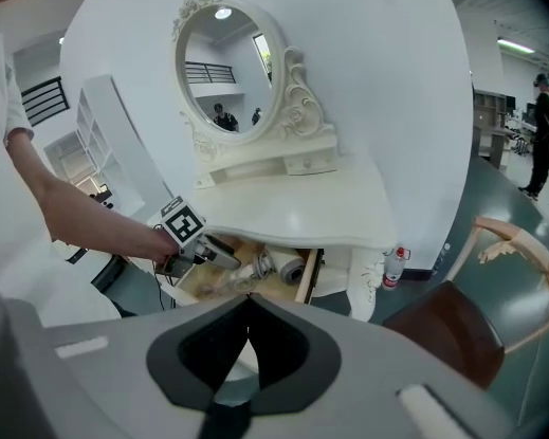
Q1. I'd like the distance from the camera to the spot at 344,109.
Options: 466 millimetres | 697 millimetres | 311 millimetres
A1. 466 millimetres

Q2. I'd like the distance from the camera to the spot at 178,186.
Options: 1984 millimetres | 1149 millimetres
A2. 1149 millimetres

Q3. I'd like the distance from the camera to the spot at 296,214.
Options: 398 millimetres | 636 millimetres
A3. 398 millimetres

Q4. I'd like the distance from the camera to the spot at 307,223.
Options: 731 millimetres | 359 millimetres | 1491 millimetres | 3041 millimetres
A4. 359 millimetres

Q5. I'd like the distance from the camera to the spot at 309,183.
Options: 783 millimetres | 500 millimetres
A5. 500 millimetres

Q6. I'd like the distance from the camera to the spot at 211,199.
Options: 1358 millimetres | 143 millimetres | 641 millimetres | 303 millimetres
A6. 641 millimetres

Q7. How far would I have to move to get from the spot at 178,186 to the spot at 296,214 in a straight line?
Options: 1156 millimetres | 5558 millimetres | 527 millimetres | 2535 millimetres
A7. 1156 millimetres

